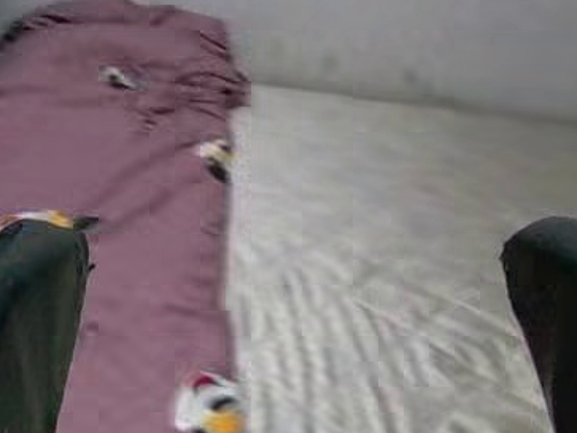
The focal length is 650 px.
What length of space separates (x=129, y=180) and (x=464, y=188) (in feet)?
1.773

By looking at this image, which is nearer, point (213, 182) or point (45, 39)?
point (213, 182)

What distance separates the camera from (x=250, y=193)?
3.079 ft

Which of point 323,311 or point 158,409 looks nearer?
point 158,409

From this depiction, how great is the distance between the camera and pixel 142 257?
727 millimetres

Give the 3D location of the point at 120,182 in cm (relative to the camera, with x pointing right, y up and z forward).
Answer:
(-22.6, 4.6, 85.2)

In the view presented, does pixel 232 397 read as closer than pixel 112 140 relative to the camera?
Yes

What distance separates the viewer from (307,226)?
2.896 feet

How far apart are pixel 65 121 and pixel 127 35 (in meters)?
0.289

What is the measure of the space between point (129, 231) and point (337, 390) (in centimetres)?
31.1

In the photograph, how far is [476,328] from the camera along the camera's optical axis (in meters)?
0.751

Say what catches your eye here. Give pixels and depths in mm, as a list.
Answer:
- mattress (426, 288): 803 mm
- blanket (110, 241): 743 mm

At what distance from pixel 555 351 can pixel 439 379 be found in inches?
23.91

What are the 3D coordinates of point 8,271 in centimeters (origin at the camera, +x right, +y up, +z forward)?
(-3.2, -0.6, 7.2)

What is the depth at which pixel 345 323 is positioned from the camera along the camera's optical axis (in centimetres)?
72.2

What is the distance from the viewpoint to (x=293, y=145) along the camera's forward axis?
1.105 metres

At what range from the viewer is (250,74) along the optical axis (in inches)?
53.19

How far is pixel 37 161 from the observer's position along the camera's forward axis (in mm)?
863
